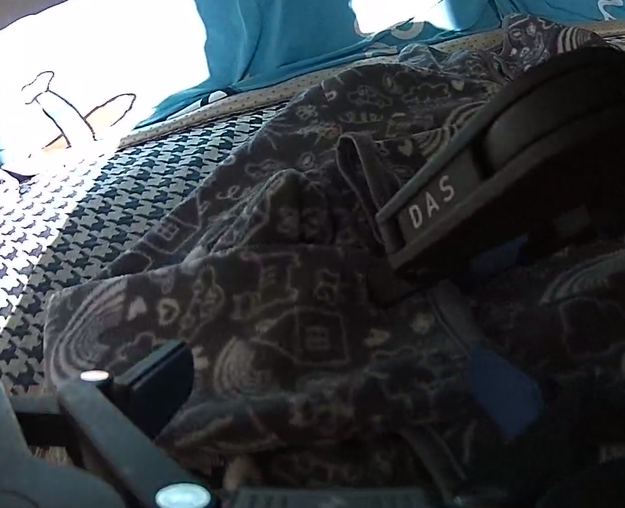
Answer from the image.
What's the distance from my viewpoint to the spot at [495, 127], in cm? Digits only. 10.7
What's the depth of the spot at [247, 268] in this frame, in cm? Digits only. 21.9
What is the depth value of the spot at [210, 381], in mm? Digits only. 186
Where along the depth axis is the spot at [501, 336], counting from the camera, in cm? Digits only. 17.7
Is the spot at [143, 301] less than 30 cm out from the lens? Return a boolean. true
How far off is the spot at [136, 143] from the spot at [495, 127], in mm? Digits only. 448
